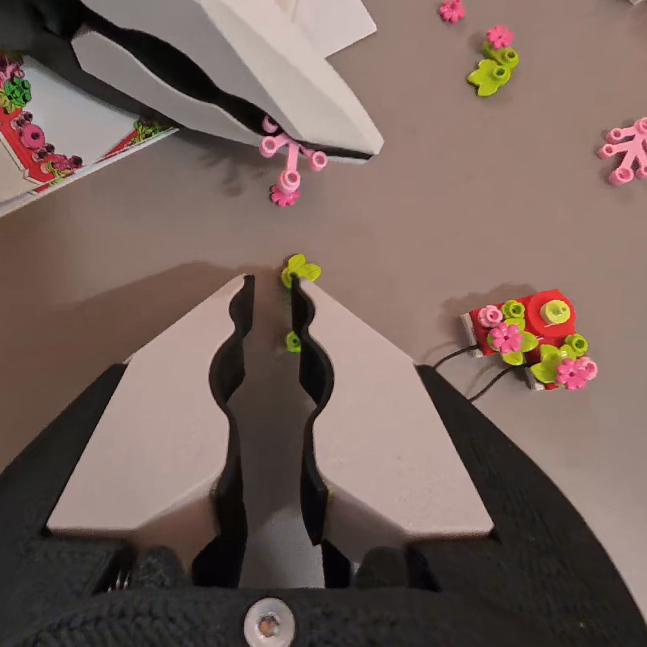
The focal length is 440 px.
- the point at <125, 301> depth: 6.0 inches
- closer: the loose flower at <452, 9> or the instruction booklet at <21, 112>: The instruction booklet
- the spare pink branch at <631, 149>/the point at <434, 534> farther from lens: The spare pink branch at <631, 149>
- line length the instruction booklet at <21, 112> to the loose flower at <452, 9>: 7.0 inches
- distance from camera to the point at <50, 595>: 2.1 inches
